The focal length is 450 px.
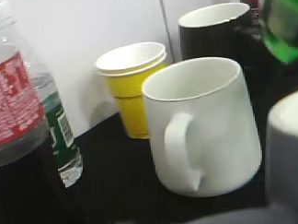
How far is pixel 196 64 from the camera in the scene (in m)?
0.41

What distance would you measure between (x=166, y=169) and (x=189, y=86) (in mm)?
94

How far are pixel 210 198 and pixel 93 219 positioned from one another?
0.299 ft

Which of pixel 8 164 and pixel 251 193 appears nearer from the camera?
pixel 8 164

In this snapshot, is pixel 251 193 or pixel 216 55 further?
pixel 216 55

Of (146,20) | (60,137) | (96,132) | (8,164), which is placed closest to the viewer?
(8,164)

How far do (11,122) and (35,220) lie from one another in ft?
0.23

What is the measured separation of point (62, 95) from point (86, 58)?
0.05 m

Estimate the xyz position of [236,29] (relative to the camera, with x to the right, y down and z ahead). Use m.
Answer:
(0.099, -0.093, 0.518)

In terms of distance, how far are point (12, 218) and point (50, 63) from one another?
229mm

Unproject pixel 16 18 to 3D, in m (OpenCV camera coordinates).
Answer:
(-0.131, -0.092, 0.450)

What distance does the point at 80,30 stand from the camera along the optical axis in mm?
508

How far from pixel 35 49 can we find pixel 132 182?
7.21 inches

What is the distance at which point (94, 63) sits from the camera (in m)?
0.53

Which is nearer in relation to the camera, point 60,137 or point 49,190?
point 49,190

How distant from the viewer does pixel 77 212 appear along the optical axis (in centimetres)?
32.2

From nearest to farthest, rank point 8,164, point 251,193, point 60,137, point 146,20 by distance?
point 8,164 < point 251,193 < point 60,137 < point 146,20

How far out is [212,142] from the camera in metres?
0.34

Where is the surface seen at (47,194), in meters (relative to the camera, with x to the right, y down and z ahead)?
(-0.067, 0.054, 0.293)

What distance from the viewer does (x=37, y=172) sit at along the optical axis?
11.21 inches

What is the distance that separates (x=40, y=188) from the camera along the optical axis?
0.29 meters

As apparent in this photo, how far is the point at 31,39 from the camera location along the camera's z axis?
1.527ft

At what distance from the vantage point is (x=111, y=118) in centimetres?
52.1
